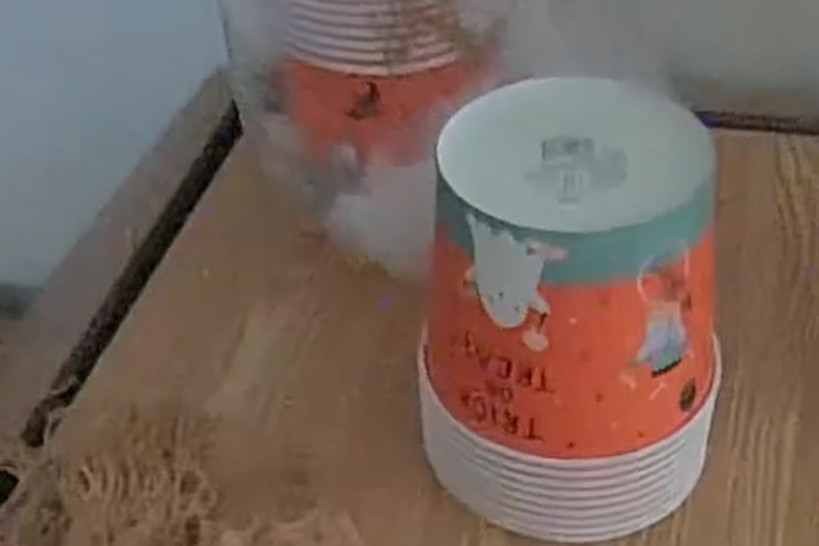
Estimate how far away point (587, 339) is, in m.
0.499
